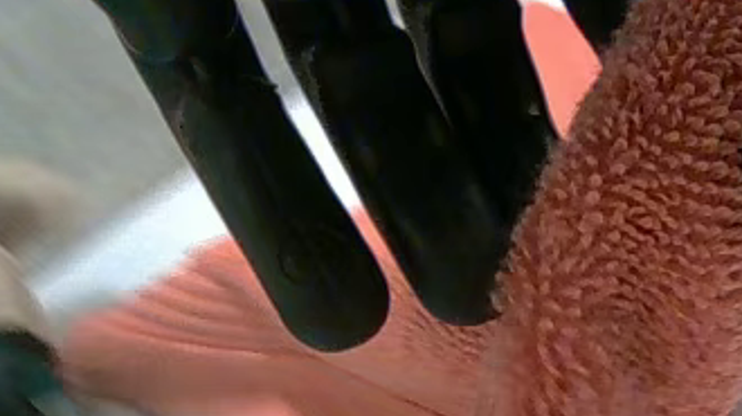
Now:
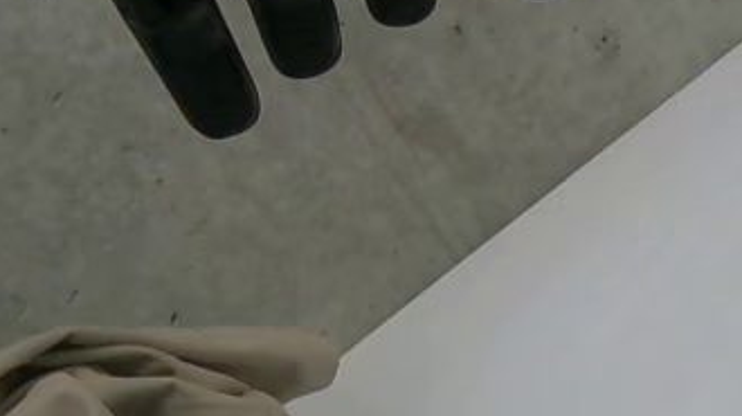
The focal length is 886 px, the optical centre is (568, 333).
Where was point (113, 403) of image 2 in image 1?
out of view
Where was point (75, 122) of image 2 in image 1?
out of view
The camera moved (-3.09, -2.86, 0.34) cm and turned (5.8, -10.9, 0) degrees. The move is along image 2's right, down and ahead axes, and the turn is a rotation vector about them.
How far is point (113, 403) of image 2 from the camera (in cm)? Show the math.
Match in image 1: out of view, so can't triangulate
Depth ≈ 30.9 cm
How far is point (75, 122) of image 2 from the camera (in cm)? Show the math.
Match in image 1: out of view, so can't triangulate
Depth ≈ 59.1 cm
